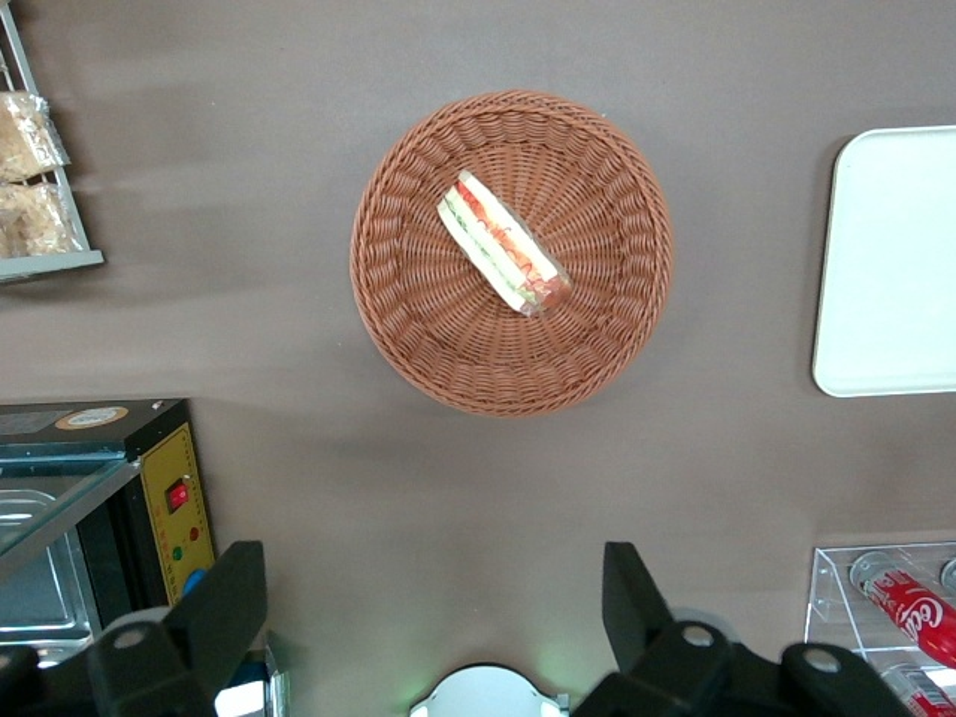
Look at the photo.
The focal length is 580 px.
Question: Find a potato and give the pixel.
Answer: I don't see the potato anywhere in the frame.

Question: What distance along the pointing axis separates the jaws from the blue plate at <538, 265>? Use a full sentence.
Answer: This photo doesn't show any blue plate.

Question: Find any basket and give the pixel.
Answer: <404, 314>

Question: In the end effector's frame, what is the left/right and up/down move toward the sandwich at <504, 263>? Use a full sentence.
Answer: Along its own axes, the gripper should go toward the sandwich at <504, 263> by 3.2 cm to the right and 8.3 cm up.

